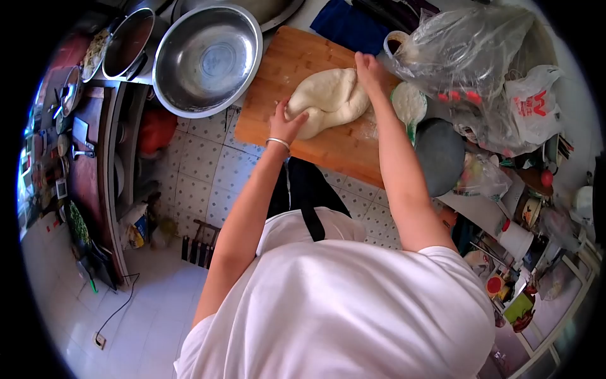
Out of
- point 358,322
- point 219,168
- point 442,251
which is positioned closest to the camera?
point 358,322

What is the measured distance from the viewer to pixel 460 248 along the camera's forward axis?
1376 millimetres

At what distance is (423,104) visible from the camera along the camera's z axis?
0.451 metres

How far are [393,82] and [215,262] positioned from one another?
631 millimetres

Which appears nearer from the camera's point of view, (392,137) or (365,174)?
(392,137)

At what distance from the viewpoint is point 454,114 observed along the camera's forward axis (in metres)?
0.472

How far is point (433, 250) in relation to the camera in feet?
0.696

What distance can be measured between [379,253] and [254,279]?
17.3cm

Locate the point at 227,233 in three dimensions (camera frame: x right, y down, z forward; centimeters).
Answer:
(-14.6, 5.7, 30.3)

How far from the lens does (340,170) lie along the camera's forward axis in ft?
1.802

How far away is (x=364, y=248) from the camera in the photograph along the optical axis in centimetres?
26.8

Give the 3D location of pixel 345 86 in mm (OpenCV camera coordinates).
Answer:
(78, -276, 413)

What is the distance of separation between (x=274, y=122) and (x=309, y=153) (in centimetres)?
16.3

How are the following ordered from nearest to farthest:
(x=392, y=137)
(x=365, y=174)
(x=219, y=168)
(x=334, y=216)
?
(x=392, y=137), (x=334, y=216), (x=365, y=174), (x=219, y=168)

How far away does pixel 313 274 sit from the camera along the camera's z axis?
22.1 cm

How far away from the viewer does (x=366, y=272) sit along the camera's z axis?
0.699 feet

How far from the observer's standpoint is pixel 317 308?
0.185m

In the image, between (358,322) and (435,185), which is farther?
(435,185)

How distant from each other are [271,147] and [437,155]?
0.516m

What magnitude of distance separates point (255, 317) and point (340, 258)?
0.434 ft

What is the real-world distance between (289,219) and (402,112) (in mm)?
412

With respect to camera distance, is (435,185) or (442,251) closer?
(442,251)

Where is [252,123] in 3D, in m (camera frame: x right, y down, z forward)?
(-0.158, -0.197, 0.456)
